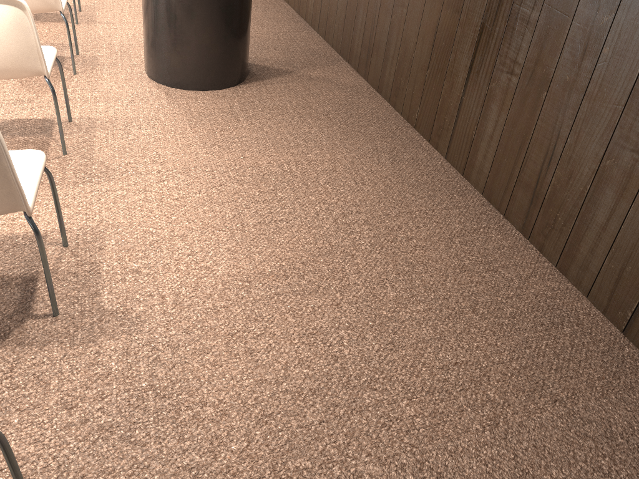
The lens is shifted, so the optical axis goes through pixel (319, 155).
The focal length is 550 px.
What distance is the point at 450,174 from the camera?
339 centimetres

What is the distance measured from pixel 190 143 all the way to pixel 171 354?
159cm

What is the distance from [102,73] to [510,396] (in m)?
3.47

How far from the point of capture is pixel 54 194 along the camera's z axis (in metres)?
2.26

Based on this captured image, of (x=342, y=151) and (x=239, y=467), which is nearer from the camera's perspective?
(x=239, y=467)

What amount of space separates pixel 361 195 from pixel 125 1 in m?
4.02

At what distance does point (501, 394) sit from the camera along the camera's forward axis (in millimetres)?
2009

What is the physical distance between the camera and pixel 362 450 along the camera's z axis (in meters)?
1.76

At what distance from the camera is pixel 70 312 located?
2102 mm

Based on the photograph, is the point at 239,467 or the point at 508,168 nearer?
the point at 239,467

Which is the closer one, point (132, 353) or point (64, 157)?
point (132, 353)

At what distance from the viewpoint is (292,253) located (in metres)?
2.56

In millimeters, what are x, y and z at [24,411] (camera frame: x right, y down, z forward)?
(-936, 814, 1736)

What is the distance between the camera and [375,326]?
7.30 ft

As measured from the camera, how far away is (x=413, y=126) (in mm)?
3920

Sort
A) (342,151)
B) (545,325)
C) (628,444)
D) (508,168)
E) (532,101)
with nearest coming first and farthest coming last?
(628,444) → (545,325) → (532,101) → (508,168) → (342,151)

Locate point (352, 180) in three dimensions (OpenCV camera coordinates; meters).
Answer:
(0.19, 0.15, 3.19)

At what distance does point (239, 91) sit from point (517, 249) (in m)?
2.29

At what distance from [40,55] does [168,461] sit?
2042 millimetres

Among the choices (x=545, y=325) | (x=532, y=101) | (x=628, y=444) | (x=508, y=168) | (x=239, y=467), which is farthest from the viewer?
(x=508, y=168)

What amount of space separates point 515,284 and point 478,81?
1.20 m

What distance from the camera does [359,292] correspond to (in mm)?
2384

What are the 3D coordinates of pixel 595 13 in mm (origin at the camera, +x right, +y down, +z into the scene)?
(1204, -618, 2385)
